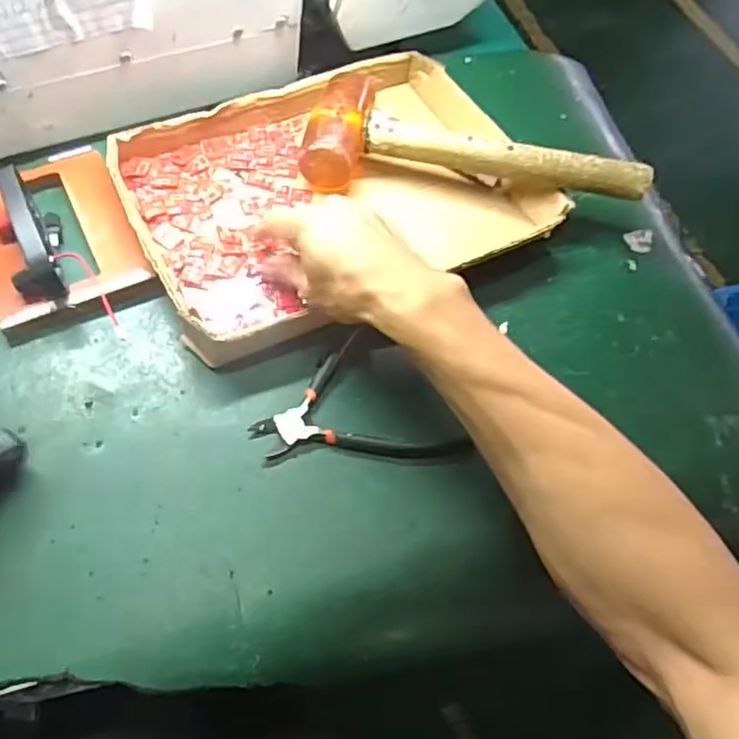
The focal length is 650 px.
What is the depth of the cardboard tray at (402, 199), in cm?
54.8
